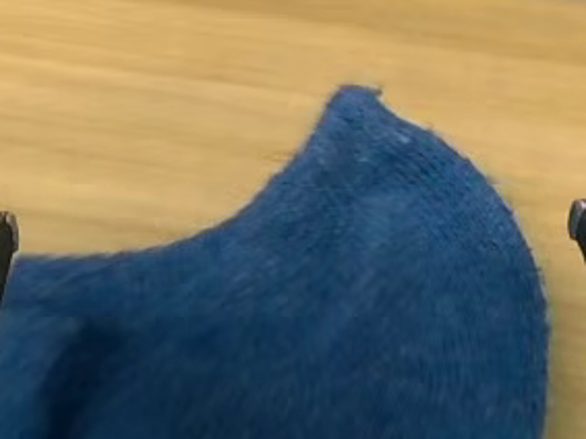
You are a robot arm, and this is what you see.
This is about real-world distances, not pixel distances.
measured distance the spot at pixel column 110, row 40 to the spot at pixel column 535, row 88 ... 8.7 cm.
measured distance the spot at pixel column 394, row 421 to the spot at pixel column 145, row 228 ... 5.5 cm.
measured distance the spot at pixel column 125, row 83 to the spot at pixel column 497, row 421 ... 9.2 cm.
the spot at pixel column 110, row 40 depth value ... 16.4 cm.
